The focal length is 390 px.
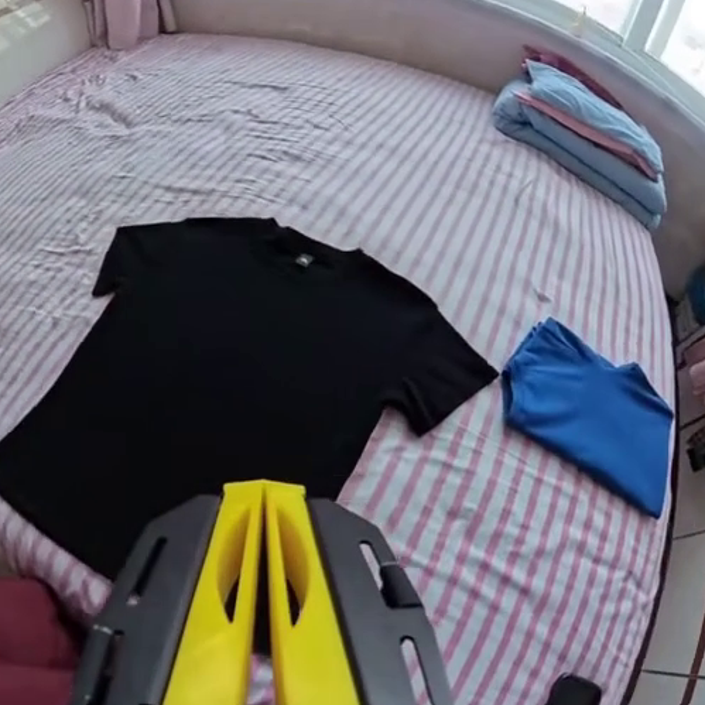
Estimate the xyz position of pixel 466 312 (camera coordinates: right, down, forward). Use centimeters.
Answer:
(28.3, -10.7, 100.2)

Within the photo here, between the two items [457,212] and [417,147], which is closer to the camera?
[457,212]

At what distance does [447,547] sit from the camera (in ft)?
2.18

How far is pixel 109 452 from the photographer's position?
66.2 centimetres

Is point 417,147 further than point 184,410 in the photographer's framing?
Yes

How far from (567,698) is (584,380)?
702 mm

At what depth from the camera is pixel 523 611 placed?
2.017 ft

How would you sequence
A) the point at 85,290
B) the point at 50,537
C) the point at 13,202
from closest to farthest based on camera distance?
the point at 50,537, the point at 85,290, the point at 13,202

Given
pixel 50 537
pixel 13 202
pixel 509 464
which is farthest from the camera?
pixel 13 202

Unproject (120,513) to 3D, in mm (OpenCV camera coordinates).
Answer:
(-426, 277, 597)

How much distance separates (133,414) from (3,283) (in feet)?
2.33

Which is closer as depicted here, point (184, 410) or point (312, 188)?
point (184, 410)

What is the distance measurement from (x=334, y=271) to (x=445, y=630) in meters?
0.83

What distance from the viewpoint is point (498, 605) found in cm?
61.5

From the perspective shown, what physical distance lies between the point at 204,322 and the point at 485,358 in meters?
0.65

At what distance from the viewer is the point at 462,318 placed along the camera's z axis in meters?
0.99

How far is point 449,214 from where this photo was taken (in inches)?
48.05

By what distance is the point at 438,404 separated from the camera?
0.83 m

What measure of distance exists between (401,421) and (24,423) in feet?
2.73

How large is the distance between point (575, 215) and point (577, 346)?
65.9 centimetres

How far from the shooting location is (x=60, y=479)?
2.006ft

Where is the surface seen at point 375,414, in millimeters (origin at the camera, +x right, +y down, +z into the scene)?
(46, 122, 796)

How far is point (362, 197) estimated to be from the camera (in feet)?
3.94
